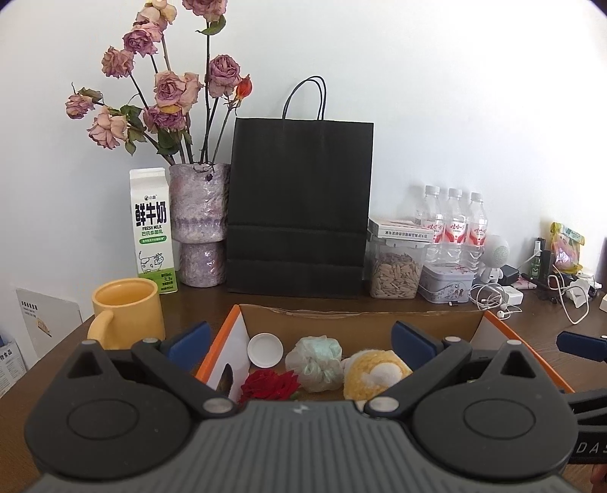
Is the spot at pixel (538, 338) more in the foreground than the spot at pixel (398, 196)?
Yes.
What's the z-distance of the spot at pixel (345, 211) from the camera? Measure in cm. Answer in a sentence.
That's 49.1 centimeters.
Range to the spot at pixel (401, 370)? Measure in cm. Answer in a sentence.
It's 19.8 centimeters away.
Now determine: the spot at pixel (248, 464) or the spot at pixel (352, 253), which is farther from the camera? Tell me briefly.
Probably the spot at pixel (352, 253).
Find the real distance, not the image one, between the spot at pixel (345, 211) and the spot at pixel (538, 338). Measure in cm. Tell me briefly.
About 43.4 centimeters, straight-line.
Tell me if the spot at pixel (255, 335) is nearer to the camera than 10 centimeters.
No.
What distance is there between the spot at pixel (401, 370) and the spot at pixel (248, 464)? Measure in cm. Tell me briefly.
18.7 centimeters
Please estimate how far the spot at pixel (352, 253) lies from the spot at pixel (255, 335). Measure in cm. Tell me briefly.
Around 25.1 centimeters.
